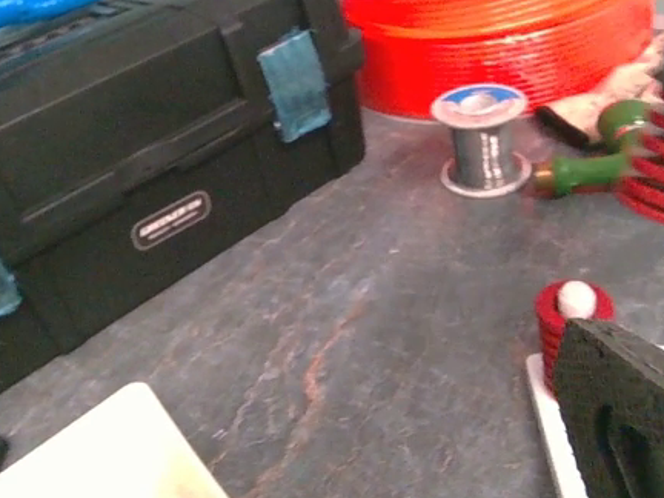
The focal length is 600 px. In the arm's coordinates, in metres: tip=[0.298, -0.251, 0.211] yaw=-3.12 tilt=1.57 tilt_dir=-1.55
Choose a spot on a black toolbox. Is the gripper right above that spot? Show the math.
Black toolbox: at (125, 137)
Going straight down, the gripper lands: below the picture
Offset right in the picture ≈ -0.116 m
Offset up in the picture ≈ 0.286 m
Picture right, in the arm's axes = (cos(yaw), sin(yaw)) = (cos(-3.12), sin(-3.12)) = (-1.000, -0.022)
Picture up, in the arm's axes = (-sin(yaw), cos(yaw)) = (0.022, -1.000)
Move = offset right × picture right + offset up × picture up = -0.116 × (-1.000, -0.022) + 0.286 × (0.022, -1.000) = (0.122, -0.283) m
Goal = tip + move = (0.298, -0.251) + (0.122, -0.283) = (0.420, -0.534) m
Distance to move = √(0.122² + (-0.283)²) = 0.308 m
Lined up (within 0.02 m)? 0.308 ≥ 0.02, so no
